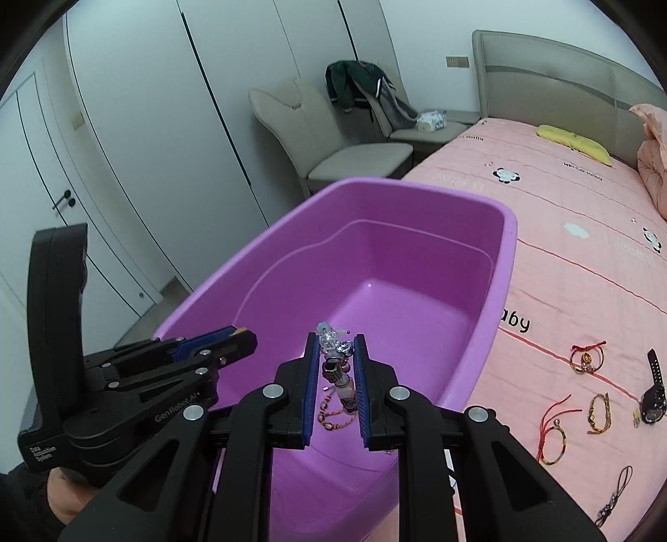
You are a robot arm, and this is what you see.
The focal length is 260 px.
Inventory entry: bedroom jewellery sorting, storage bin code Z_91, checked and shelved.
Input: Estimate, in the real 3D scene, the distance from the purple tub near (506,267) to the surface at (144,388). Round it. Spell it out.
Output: ten inches
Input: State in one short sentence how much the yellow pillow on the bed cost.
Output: The photo can't tell me what the pillow cost.
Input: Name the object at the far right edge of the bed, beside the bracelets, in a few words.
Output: a black wristwatch
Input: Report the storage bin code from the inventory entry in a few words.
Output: Bin code Z_91
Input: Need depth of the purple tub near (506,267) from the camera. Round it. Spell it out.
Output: seven inches
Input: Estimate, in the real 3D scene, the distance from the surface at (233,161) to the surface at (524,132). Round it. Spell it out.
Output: fifty-nine inches
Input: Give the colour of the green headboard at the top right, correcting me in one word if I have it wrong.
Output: Grey
